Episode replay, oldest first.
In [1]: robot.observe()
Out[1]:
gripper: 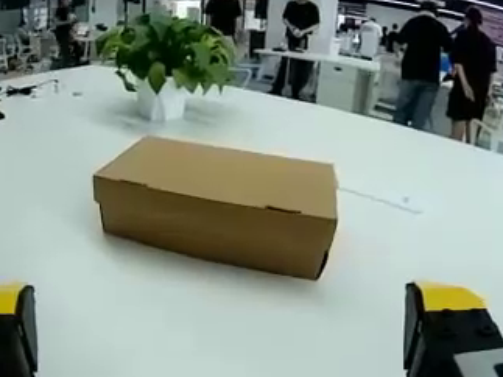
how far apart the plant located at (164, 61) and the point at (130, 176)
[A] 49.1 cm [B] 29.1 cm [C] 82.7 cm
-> A
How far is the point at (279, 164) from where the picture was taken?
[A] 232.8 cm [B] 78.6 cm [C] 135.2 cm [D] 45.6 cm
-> D
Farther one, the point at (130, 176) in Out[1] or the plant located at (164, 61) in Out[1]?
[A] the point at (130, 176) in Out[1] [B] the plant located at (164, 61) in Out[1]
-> B
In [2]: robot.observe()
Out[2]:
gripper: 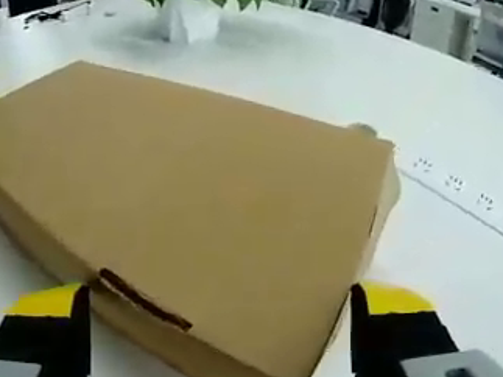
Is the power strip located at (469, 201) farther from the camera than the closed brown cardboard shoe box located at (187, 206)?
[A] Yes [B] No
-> A
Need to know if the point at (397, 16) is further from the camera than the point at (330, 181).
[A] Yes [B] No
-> A
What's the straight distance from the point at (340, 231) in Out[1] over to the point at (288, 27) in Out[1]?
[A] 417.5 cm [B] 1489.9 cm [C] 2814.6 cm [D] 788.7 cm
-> A
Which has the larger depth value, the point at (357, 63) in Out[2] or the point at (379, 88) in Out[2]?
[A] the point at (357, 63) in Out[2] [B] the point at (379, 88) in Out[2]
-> A
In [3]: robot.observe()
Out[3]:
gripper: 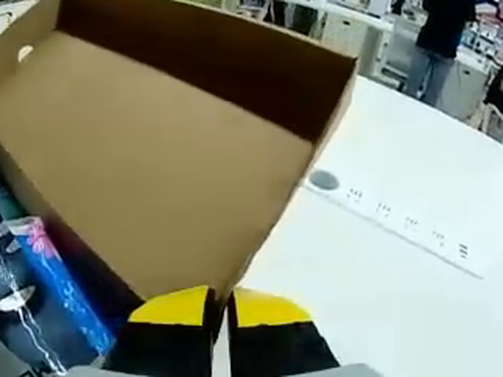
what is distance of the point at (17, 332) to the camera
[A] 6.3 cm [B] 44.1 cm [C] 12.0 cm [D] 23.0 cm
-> C
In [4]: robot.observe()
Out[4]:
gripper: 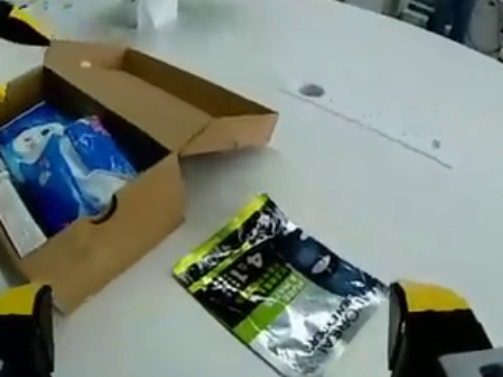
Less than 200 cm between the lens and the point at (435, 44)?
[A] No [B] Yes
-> B
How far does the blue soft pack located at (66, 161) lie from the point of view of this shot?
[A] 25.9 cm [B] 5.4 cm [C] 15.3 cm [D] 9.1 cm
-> A
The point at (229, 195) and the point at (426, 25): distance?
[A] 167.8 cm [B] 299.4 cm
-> B
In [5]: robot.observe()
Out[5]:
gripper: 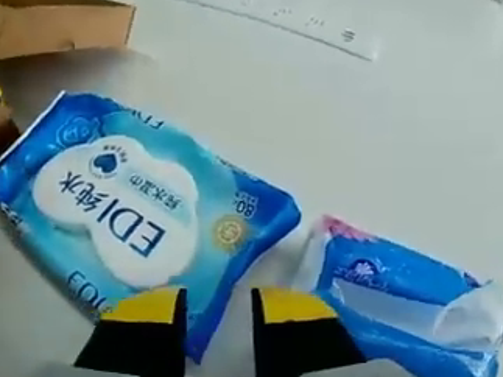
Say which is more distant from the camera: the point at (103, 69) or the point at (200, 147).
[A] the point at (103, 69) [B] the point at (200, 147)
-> A
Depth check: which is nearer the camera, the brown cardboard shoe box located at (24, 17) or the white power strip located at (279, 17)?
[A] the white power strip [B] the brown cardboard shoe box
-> B
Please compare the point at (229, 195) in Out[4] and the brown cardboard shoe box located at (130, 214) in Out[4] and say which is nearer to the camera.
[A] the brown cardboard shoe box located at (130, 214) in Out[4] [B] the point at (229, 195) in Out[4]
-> A
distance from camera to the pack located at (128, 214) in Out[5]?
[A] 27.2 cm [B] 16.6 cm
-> B
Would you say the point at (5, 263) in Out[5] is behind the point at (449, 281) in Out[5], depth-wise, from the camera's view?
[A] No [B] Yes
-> B
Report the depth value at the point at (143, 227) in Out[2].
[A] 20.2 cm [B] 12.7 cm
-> B
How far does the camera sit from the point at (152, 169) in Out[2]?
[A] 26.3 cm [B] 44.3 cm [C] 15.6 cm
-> C
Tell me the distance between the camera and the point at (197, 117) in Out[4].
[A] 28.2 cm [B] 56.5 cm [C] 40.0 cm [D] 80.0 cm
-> C
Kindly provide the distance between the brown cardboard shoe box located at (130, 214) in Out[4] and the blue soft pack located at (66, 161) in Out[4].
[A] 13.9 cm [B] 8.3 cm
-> B
